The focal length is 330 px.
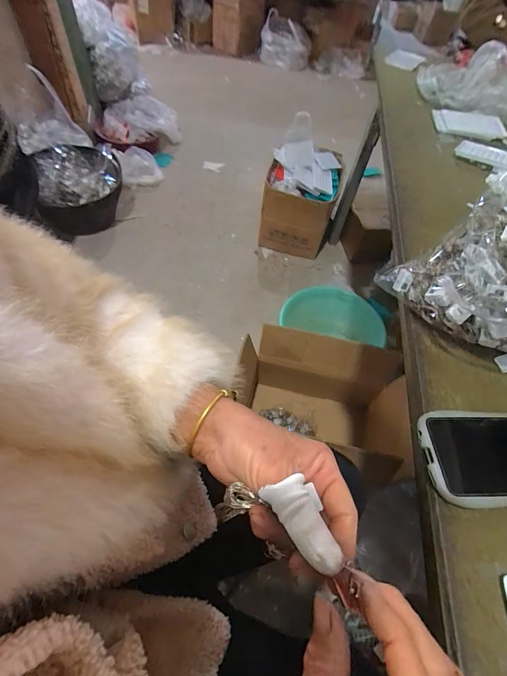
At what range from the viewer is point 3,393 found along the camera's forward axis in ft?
0.47

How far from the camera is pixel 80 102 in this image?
1.56 meters

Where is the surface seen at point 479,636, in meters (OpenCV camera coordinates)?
(0.167, 0.221, 0.244)

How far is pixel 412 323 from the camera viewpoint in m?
0.42

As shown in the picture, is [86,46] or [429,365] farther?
[86,46]

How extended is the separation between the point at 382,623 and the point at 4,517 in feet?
0.61

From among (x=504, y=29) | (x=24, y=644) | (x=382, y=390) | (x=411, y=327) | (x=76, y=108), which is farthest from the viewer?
(x=76, y=108)

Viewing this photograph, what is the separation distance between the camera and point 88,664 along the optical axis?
0.585 feet

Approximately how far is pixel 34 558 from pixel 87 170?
5.163ft

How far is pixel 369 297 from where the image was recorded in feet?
4.61

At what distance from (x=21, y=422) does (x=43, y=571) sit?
0.08 metres

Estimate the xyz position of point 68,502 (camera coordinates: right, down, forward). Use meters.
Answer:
(-0.099, 0.088, 0.175)

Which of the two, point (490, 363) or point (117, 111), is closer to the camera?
point (490, 363)

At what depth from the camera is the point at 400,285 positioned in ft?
1.37

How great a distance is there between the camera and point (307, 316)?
1.25 metres

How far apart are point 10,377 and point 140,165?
1795mm

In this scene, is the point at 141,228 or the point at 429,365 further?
the point at 141,228

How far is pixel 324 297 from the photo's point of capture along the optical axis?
125.3 cm

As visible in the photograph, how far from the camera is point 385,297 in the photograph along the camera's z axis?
4.533ft

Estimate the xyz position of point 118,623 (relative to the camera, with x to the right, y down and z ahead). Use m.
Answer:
(-0.094, 0.198, 0.227)

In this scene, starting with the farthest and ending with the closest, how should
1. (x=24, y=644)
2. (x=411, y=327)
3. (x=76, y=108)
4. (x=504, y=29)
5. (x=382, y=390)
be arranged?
(x=76, y=108)
(x=504, y=29)
(x=382, y=390)
(x=411, y=327)
(x=24, y=644)

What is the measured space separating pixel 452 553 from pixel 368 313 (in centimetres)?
106.1

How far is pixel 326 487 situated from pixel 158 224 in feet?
4.91
